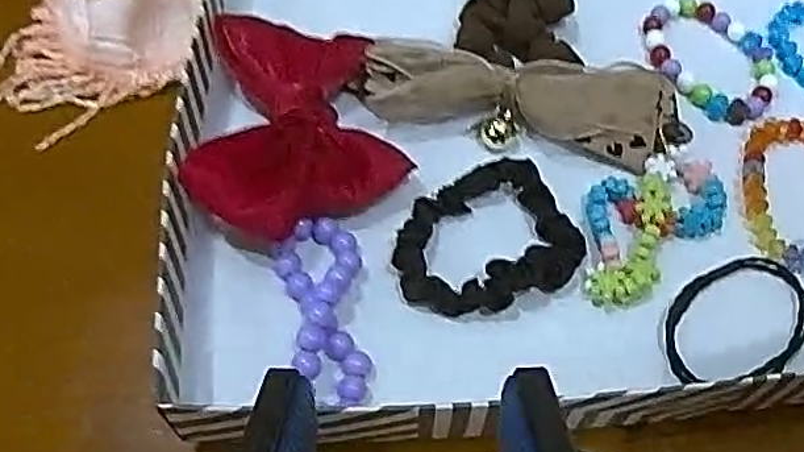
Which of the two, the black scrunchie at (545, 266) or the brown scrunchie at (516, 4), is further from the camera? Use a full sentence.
Between the black scrunchie at (545, 266) and the brown scrunchie at (516, 4), the one lying at greater depth is the brown scrunchie.
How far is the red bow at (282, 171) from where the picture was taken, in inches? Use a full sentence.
The red bow at (282, 171) lies at roughly 11.3 in from the camera.
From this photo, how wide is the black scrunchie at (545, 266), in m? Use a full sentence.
Edge to edge, the black scrunchie at (545, 266) spans 0.064 m.
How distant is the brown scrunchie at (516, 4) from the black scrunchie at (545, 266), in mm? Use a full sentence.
A straight line from the black scrunchie at (545, 266) to the brown scrunchie at (516, 4) would be 124 mm long.
